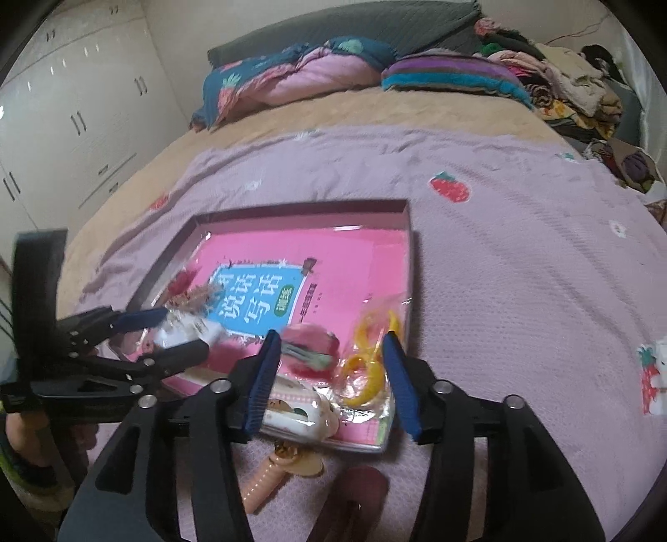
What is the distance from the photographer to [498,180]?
291 mm

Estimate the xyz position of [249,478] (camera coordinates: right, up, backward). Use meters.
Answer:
(-0.061, -0.152, -0.138)

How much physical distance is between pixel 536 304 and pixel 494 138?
16.09 inches

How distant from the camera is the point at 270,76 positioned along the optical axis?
2.914 ft

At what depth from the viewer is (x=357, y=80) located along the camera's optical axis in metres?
0.92

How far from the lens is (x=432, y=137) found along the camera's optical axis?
1.369 ft

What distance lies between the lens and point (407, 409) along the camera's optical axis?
2.97 inches

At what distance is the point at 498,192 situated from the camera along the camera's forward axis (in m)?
0.27

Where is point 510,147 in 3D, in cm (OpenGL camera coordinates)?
(34.2, 24.1, -35.7)

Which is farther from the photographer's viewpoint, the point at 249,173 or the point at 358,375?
the point at 249,173

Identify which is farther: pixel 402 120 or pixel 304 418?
pixel 402 120

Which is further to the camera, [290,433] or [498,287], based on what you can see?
[498,287]

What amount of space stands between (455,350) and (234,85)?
52.09 inches

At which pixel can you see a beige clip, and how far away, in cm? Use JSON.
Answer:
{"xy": [271, 480], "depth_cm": 12.7}

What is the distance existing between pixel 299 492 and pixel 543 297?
0.25m

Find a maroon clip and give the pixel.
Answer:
[359,496]

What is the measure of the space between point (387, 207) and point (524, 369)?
20.5 cm

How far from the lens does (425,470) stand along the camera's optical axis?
0.392ft

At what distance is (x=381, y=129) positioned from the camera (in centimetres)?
48.0
